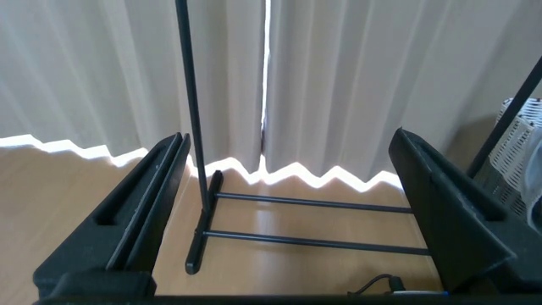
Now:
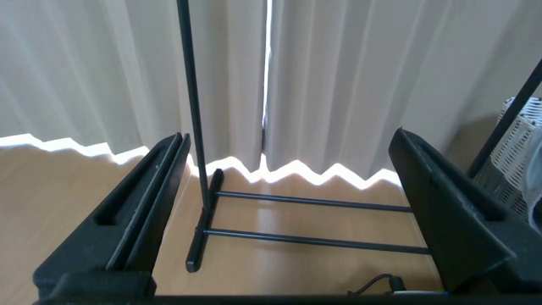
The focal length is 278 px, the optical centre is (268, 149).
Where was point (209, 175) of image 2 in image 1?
[208, 176]
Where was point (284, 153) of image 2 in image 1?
[284, 155]
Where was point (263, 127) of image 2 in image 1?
[263, 128]
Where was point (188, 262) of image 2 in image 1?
[187, 264]
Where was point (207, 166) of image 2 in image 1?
[207, 167]
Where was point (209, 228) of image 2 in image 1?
[209, 229]
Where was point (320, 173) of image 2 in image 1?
[320, 175]
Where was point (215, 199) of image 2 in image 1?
[214, 200]
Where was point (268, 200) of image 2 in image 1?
[267, 201]
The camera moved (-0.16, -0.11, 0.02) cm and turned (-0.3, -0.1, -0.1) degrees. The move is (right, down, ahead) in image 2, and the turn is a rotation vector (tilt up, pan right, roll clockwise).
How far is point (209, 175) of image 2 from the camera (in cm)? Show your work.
Same point in image 1: (208, 176)
Lens distortion: small
Without the rotation = (208, 176) rotated by (0.3, 0.1, 0.1) degrees = (208, 174)
Disparity in x = 208 − 209 = -1 px, too small to triangulate
Estimated depth ≈ 108.2 cm
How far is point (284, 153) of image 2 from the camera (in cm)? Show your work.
Same point in image 1: (284, 155)
Lens distortion: small
Without the rotation = (284, 155) rotated by (0.3, 0.1, 0.1) degrees = (284, 154)
Disparity in y = 154 − 153 = 1 px, too small to triangulate
Estimated depth ≈ 105.6 cm
